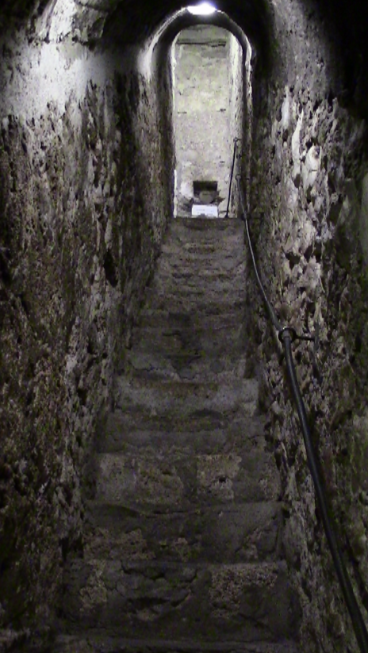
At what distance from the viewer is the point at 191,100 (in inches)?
342

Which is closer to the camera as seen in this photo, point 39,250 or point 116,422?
point 39,250

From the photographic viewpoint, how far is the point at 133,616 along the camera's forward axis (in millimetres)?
2114

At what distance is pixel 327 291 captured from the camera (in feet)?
5.56

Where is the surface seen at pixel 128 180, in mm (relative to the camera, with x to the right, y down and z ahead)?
(-314, -822, 3365)

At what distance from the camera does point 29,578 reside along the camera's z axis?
182 centimetres

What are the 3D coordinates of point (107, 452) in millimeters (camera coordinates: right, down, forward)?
(-348, 575, 2724)

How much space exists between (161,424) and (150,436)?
4.5 inches

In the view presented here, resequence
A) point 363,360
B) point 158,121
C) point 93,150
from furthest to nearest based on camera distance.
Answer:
point 158,121, point 93,150, point 363,360

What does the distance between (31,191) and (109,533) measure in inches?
53.9

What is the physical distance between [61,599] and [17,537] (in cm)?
54

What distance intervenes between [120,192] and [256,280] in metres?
0.85

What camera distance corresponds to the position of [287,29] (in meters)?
2.25

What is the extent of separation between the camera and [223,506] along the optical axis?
2.45 meters

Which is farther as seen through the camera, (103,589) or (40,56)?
(103,589)

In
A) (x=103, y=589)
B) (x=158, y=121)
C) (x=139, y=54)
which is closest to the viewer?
(x=103, y=589)

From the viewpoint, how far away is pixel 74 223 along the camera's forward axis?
2304 mm

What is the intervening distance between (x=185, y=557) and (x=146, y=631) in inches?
12.2

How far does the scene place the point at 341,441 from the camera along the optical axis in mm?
1524

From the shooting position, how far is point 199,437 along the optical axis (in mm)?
2805

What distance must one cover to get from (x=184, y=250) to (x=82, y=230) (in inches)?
96.2

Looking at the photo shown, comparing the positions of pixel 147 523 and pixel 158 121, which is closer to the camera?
pixel 147 523

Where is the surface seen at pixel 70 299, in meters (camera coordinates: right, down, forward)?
(-0.42, -0.10, 2.23)
